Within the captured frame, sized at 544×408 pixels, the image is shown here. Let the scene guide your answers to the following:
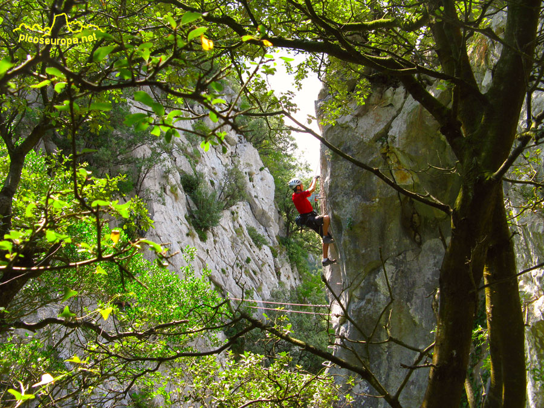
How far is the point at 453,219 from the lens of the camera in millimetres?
1861

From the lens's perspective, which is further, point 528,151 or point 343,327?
point 343,327

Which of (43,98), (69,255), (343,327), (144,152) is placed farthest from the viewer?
(144,152)

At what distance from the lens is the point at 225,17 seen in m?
2.39

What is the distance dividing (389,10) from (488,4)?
153cm

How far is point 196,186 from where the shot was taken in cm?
1641

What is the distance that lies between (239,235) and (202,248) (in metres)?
3.45

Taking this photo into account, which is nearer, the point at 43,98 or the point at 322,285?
the point at 43,98

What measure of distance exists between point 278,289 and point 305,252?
21.2ft

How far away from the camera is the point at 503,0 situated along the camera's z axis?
1925 millimetres

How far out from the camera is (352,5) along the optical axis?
4.39 metres

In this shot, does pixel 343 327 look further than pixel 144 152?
No

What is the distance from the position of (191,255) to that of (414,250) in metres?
5.19

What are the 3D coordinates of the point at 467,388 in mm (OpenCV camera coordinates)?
(1179, 1112, 2146)

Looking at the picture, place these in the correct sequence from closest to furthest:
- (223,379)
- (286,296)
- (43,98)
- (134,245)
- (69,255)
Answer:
(134,245), (43,98), (223,379), (69,255), (286,296)

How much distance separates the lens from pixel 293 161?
90.7ft

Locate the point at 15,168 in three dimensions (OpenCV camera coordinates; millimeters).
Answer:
(-2516, -350, 3490)

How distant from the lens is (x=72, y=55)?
383 centimetres

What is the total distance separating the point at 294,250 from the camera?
23.1 m

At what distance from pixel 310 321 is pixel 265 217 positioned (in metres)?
7.99

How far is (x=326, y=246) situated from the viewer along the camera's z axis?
9.88m

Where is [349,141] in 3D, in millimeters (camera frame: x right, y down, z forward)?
(1873, -1513, 8648)

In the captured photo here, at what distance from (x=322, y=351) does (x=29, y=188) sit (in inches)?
182
